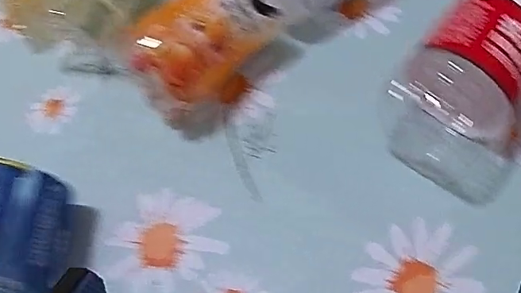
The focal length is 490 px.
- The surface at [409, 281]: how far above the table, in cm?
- Its height is 0.0cm.
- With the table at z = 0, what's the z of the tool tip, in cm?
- The tips are 11.0cm up.
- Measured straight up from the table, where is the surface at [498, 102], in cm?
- It's 4.8cm up.
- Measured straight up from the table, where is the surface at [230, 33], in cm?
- It's 4.2cm up.
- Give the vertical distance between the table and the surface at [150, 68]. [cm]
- Its height is 5.1cm.
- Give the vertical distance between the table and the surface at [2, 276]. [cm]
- It's 5.3cm up.
